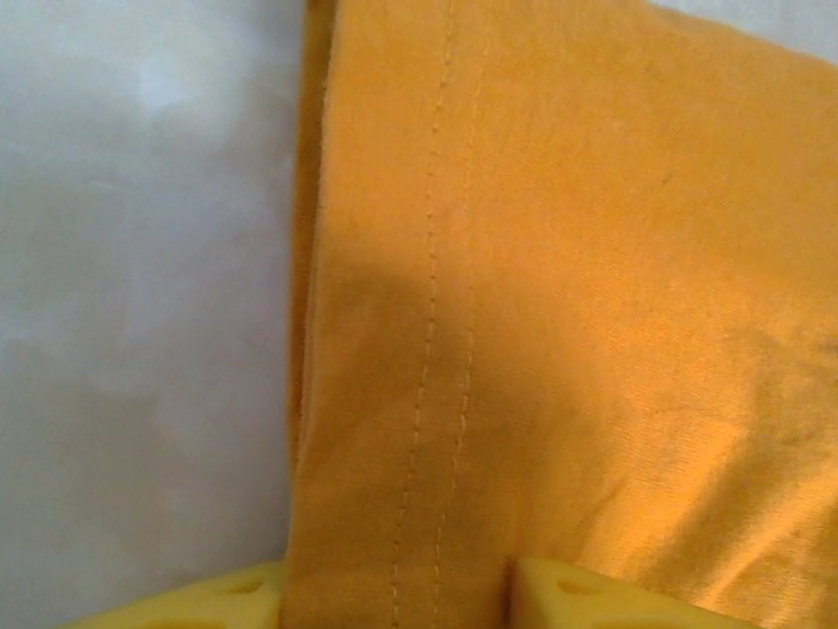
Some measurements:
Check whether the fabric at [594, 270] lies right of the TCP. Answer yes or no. yes
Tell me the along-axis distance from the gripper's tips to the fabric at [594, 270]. 0.9 in
